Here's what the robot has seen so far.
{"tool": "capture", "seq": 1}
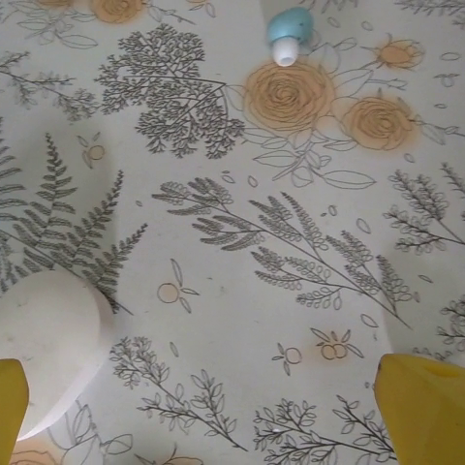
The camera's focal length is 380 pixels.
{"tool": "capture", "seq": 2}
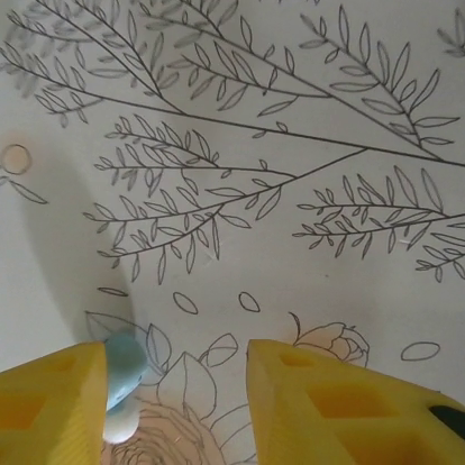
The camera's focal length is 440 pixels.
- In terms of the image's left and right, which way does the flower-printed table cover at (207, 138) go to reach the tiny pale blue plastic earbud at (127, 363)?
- left
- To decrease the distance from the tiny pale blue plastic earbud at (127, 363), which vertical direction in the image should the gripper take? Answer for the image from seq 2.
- down
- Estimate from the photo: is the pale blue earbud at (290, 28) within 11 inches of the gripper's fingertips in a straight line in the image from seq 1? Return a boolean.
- true
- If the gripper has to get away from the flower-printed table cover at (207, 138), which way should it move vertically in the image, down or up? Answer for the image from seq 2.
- down
